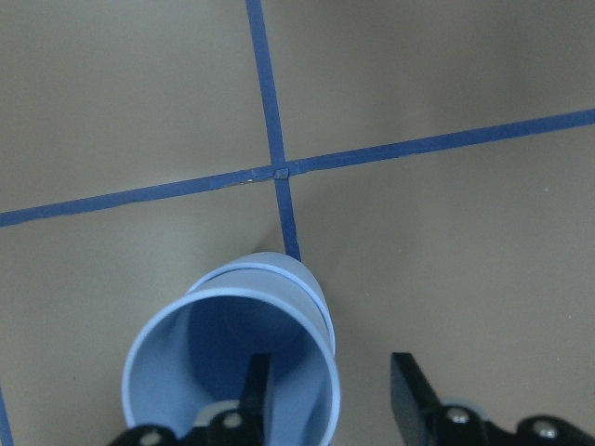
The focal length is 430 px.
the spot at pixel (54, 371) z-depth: 32.0 centimeters
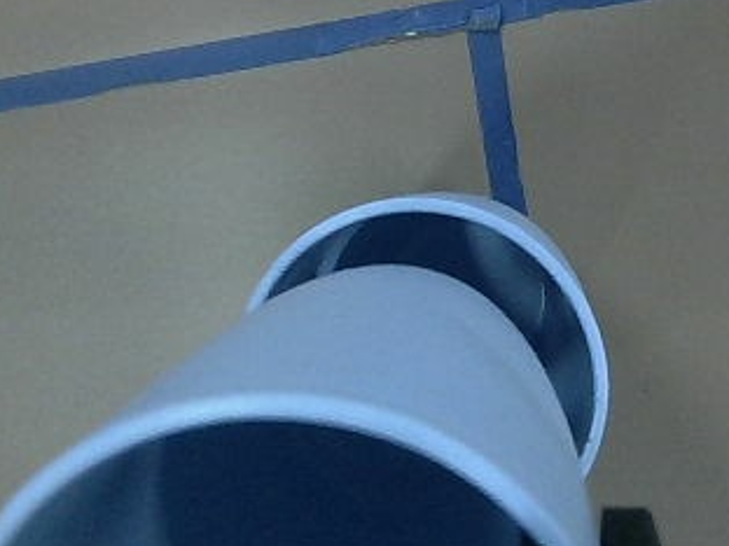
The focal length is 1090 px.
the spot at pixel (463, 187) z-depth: 32.2 centimeters
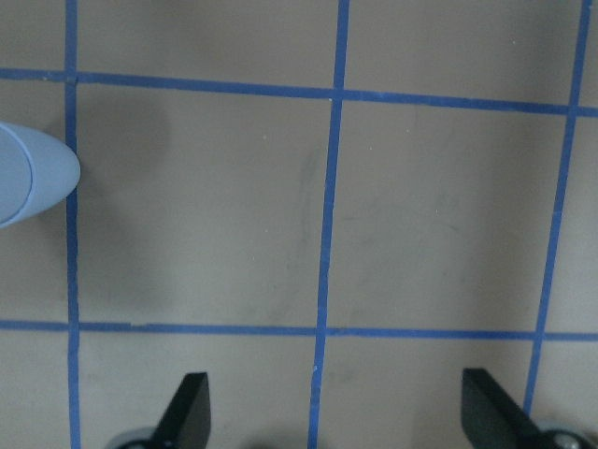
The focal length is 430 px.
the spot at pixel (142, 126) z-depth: 39.6 centimeters
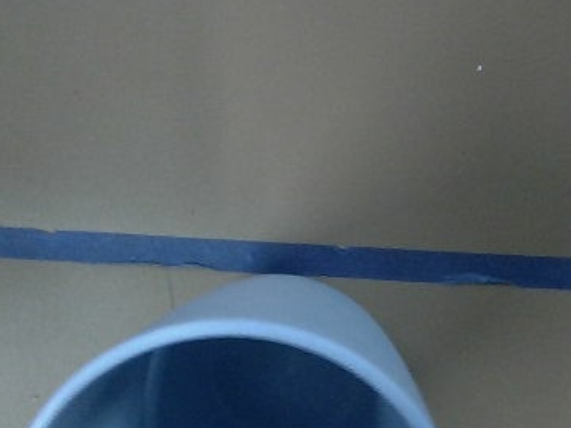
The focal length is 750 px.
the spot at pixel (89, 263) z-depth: 22.9 centimeters
